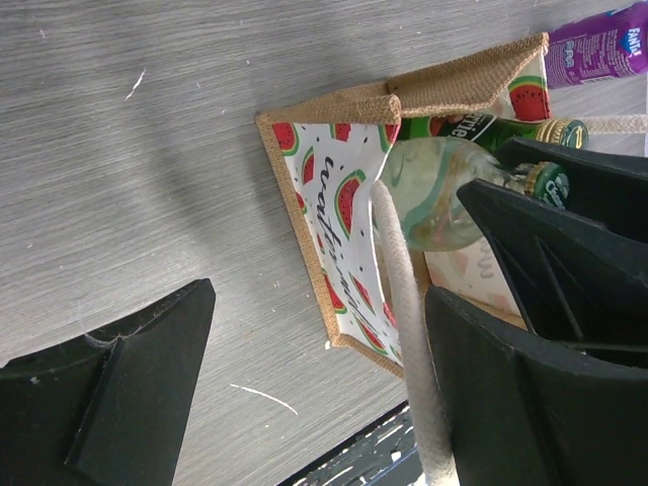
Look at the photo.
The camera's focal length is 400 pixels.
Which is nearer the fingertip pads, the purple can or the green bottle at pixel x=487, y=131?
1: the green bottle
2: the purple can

1

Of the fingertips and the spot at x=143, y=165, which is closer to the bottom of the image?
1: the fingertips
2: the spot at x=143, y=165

1

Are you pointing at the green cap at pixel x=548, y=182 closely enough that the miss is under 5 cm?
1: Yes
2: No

2

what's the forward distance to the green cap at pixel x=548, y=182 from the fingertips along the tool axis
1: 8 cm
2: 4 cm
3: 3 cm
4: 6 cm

2

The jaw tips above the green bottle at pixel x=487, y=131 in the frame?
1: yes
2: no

2

